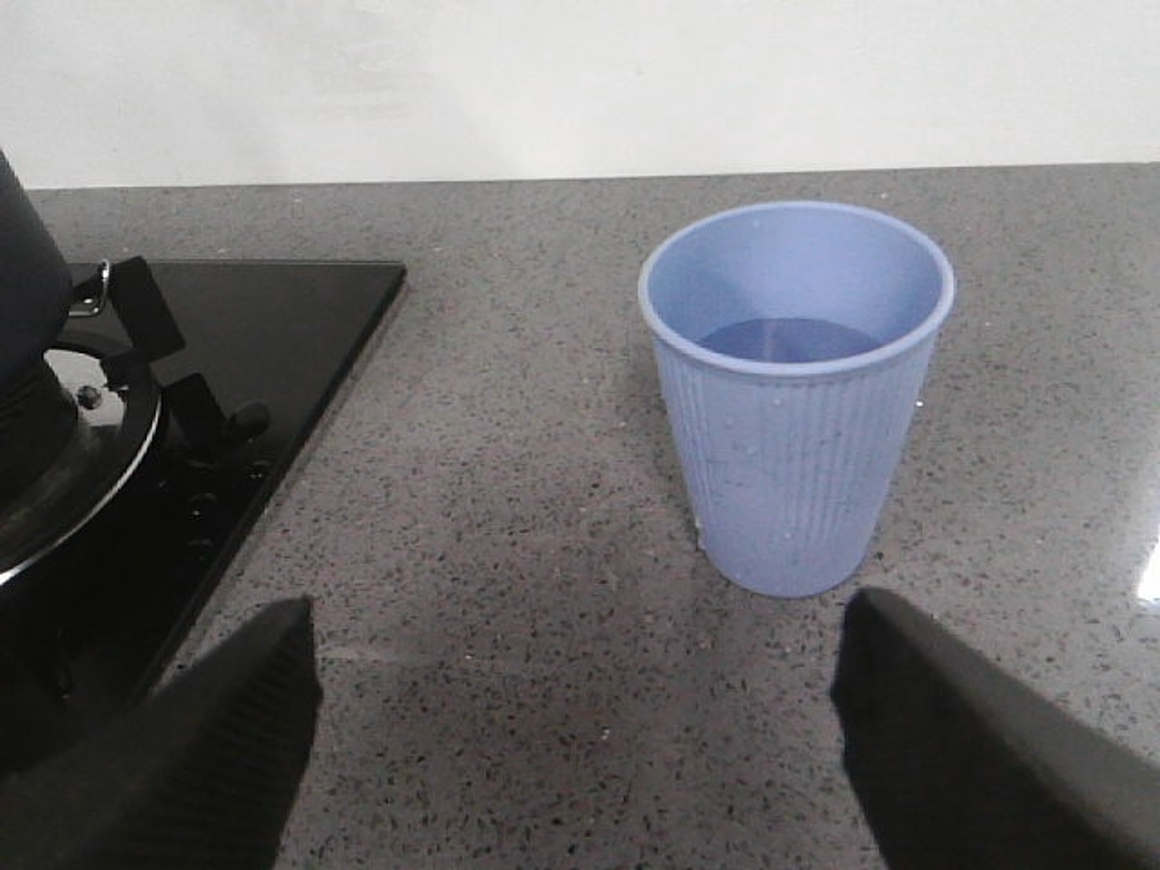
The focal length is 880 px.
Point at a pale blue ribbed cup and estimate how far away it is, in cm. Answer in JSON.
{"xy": [787, 444], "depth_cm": 22.9}
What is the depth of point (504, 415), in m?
0.378
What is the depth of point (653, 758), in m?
0.256
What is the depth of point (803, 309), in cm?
28.2
